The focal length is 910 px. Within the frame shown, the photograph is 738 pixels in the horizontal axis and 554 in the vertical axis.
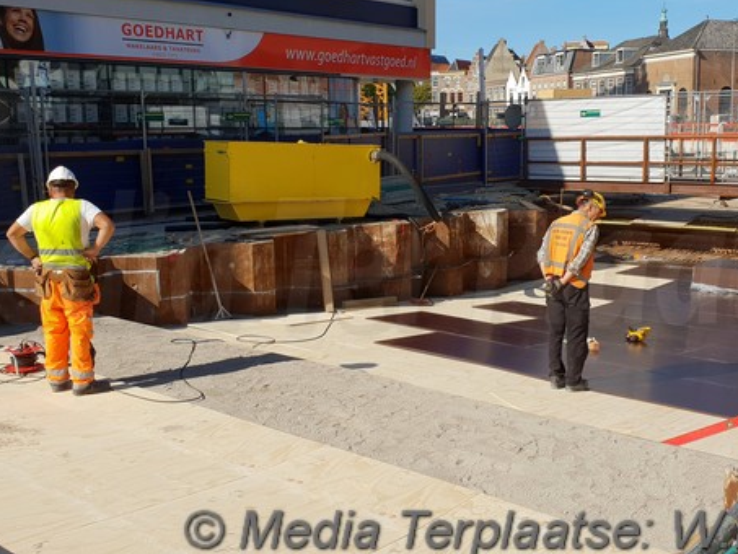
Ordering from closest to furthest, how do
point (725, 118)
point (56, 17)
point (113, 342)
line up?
point (113, 342)
point (56, 17)
point (725, 118)

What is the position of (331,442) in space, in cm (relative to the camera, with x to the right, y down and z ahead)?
(-27, 119, 656)

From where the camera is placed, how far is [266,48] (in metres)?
22.7

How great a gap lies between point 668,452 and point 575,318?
2.69m

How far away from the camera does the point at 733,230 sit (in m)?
18.8

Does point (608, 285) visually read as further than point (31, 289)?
Yes

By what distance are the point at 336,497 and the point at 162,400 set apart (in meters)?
2.48

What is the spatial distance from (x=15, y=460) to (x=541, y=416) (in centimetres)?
409

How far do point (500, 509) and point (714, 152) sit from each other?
15674 mm

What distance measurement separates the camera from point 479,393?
9148 millimetres

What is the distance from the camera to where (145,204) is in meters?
16.7

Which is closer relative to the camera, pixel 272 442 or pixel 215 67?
pixel 272 442

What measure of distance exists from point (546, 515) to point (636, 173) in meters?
17.1

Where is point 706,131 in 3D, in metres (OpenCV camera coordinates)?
(8.83, -3.82, 23.60)

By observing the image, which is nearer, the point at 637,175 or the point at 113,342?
the point at 113,342

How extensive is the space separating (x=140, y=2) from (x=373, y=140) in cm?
599

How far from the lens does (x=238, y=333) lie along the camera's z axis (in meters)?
11.8

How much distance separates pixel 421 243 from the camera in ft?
50.0

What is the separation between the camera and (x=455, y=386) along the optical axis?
9.43 meters

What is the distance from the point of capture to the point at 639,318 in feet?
44.0

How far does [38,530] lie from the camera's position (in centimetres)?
501

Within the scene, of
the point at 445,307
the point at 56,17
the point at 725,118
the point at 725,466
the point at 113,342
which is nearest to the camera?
the point at 725,466

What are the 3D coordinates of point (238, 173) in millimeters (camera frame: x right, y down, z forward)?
(-2031, -1614, 14208)
